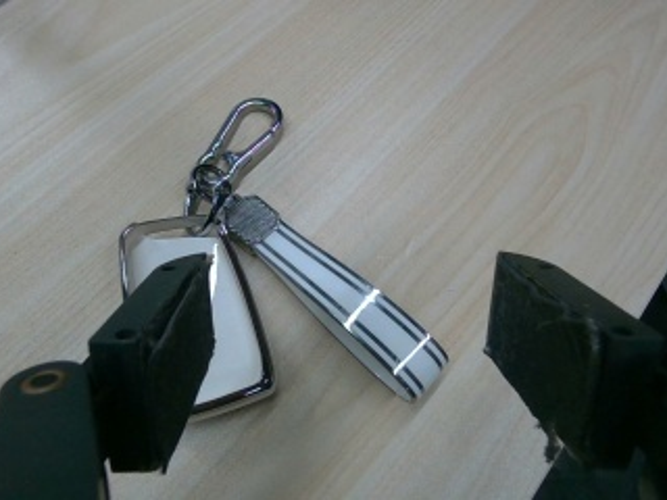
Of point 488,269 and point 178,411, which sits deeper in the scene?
point 488,269

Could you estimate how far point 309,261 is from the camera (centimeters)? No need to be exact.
15 cm

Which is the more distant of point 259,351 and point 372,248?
point 372,248

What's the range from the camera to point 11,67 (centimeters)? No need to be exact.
19 cm

